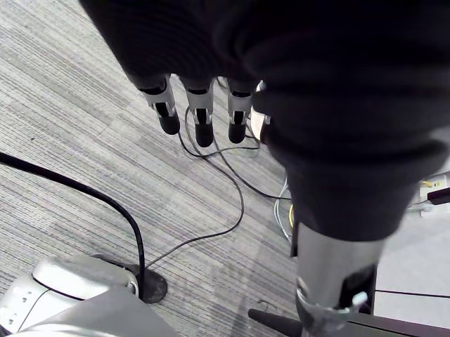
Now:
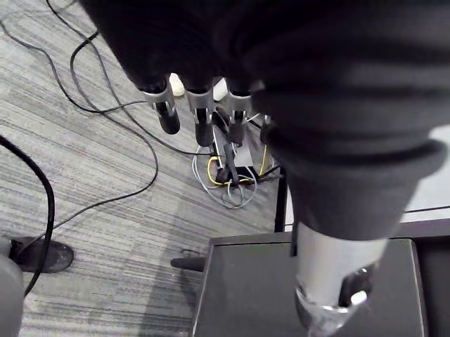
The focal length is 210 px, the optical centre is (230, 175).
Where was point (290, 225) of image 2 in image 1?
[384, 294]
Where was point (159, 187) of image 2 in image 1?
[243, 228]
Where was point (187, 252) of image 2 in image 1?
[264, 304]
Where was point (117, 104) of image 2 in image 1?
[215, 150]
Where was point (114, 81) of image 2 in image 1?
[214, 129]
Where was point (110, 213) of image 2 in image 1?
[199, 250]
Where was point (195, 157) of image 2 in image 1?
[277, 201]
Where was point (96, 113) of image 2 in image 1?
[199, 157]
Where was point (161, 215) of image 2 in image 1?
[242, 258]
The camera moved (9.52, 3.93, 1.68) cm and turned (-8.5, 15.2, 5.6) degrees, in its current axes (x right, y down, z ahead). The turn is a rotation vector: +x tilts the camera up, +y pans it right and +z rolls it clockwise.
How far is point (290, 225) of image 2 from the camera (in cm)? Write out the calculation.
Same point in image 1: (384, 294)
Lens distortion: small
With the camera's turn undone = (384, 294) rotated by (8.5, -15.2, -5.6) degrees = (312, 233)
Disparity in x = 312 - 290 = 22 px
Pixels from centre = 312 - 230 = 82 px
Depth = (focal length * move right - pixels from centre * move ahead) / disparity = (210 * 9.52 - 82 * 1.68) / 22 = (1999.2 - 137.76) / 22 = 1861.44 / 22 = 84.6 cm
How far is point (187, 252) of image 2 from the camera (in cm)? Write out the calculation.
Same point in image 1: (264, 304)
Lens distortion: small
With the camera's turn undone = (264, 304) rotated by (8.5, -15.2, -5.6) degrees = (217, 262)
Disparity in x = 217 - 187 = 30 px
Pixels from centre = 217 - 230 = -13 px
Depth = (focal length * move right - pixels from centre * move ahead) / disparity = (210 * 9.52 - (-13) * 1.68) / 30 = (1999.2 - (-21.84)) / 30 = 2021.04 / 30 = 67.4 cm
